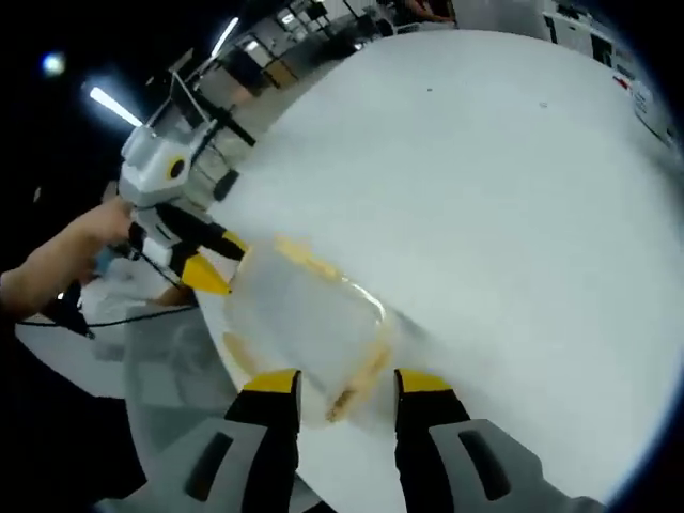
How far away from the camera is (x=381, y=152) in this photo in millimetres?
296

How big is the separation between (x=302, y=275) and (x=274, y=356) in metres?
0.109

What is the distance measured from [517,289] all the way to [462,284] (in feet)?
0.174

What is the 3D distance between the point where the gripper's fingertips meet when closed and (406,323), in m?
0.079

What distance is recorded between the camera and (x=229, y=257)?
0.819ft

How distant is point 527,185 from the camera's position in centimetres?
17.4

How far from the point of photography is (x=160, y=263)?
0.535 ft

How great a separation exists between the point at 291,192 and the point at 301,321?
0.725ft

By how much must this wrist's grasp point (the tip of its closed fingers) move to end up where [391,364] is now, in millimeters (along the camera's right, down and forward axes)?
(29, 35, 58)

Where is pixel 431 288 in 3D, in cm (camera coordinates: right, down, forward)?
(7.7, 2.2, 19.5)

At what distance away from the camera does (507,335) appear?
145 mm

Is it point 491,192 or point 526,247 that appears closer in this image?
point 526,247

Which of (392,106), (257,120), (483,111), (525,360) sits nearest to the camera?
(525,360)

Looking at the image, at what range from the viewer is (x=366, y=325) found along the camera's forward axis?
0.212 m

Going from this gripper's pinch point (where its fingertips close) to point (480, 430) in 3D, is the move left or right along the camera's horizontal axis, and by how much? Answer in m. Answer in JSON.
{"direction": "right", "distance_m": 0.030}

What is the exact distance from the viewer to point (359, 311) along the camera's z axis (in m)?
0.221

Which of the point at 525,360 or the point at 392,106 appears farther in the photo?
the point at 392,106

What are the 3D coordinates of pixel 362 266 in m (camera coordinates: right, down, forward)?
(0.018, 0.003, 0.240)

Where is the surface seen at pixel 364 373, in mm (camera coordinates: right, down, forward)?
(12, 67, 127)

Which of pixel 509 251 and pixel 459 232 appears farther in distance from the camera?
pixel 459 232

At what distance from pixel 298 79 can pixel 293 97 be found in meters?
1.195

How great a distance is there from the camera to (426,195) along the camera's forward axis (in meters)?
0.233

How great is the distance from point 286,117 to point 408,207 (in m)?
0.574

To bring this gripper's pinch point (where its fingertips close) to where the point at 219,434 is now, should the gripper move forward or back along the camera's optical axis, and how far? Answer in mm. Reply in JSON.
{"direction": "back", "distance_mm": 81}

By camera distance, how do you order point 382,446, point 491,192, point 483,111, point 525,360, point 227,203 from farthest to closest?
point 227,203
point 483,111
point 491,192
point 382,446
point 525,360

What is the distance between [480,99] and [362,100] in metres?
0.248

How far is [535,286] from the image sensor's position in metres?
0.144
